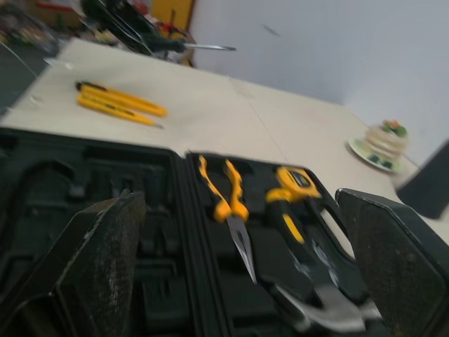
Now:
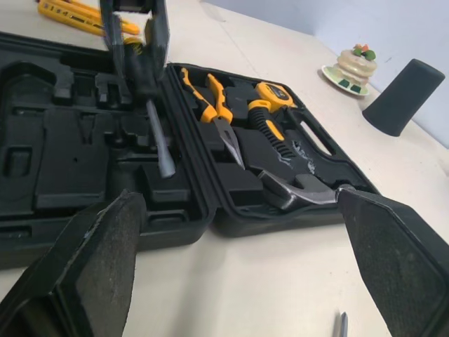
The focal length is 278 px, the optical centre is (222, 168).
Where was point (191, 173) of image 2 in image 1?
[193, 290]
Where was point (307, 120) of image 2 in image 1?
[331, 210]
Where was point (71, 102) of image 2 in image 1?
[84, 199]
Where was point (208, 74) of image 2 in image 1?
[226, 161]
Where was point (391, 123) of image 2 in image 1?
[430, 205]
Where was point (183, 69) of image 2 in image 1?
[201, 158]
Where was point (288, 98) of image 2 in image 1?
[310, 185]
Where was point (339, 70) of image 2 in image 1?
[367, 145]
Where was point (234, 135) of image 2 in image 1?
[247, 237]
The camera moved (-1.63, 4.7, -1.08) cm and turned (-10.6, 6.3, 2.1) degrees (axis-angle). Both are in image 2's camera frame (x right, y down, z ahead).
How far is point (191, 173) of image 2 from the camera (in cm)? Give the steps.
Match in image 1: (193, 290)
Lens distortion: small
Corrected for the turn = (193, 290) rotated by (10.6, -6.3, -2.1) degrees = (168, 236)
Parallax in y = 236 - 173 = 63 px
Pixels from centre = 236 - 168 = 68 px
Depth = (focal length · move down - pixels from centre · move ahead) / parallax = (278 · 4.7 - 68 · (-1.08)) / 63 = (1306.6 - (-73.44)) / 63 = 1380.04 / 63 = 21.9 cm
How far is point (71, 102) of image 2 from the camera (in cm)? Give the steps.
Match in image 1: (84, 199)
Lens distortion: small
Corrected for the turn = (84, 199) rotated by (10.6, -6.3, -2.1) degrees = (45, 154)
Parallax in y = 154 - 102 = 52 px
Pixels from centre = 154 - 168 = -14 px
Depth = (focal length · move down - pixels from centre · move ahead) / parallax = (278 · 4.7 - (-14) · (-1.08)) / 52 = (1306.6 - 15.12) / 52 = 1291.48 / 52 = 24.8 cm
